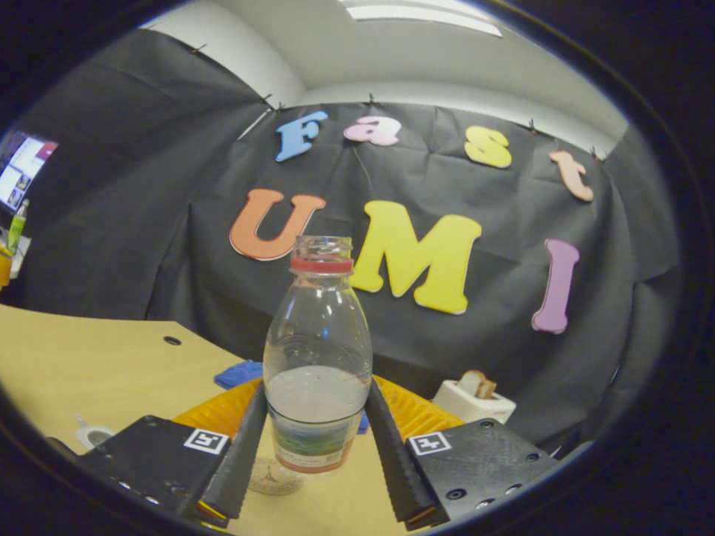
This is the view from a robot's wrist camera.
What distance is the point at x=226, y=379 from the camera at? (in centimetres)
42.8
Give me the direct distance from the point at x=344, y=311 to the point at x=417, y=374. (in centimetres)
56.0
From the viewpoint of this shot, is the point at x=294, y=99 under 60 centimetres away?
nope
